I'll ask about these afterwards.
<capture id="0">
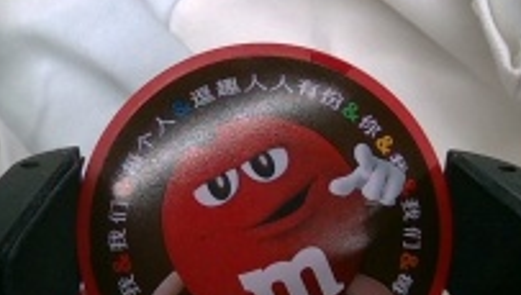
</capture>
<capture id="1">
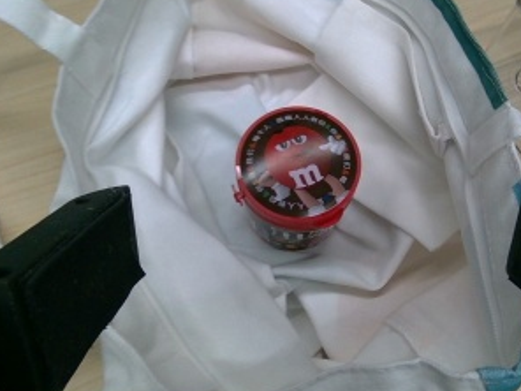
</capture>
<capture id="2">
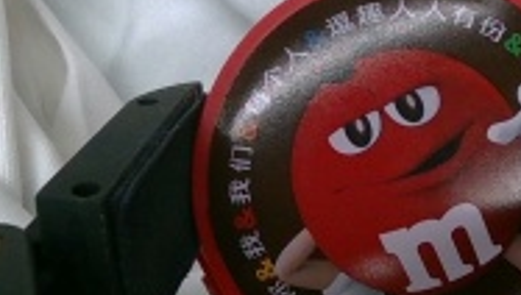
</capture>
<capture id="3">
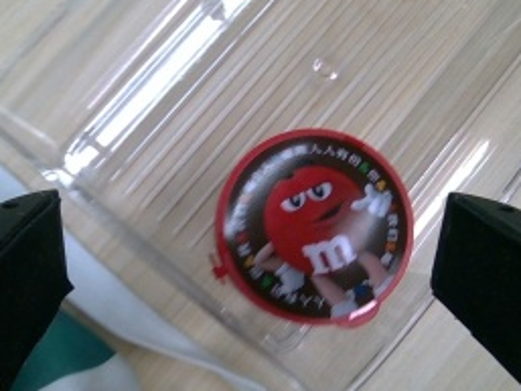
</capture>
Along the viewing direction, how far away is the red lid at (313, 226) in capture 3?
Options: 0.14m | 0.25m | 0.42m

0.14m

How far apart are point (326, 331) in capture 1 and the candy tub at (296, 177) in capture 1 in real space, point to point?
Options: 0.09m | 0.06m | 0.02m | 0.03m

0.09m

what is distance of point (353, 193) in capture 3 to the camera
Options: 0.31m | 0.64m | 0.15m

0.15m

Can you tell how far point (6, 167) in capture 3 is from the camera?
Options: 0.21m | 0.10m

0.21m

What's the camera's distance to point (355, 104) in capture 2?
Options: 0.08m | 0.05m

0.08m

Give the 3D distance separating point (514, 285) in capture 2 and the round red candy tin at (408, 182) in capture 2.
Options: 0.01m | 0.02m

0.02m

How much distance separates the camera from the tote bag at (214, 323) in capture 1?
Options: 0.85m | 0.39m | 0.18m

0.18m

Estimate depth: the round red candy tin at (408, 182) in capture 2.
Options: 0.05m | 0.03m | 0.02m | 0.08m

0.08m

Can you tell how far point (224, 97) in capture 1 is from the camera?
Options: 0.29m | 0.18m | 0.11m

0.29m

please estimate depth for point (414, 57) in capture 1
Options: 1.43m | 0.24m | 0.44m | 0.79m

0.24m

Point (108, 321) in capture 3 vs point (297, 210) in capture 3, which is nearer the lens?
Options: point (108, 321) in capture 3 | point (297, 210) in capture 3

point (297, 210) in capture 3

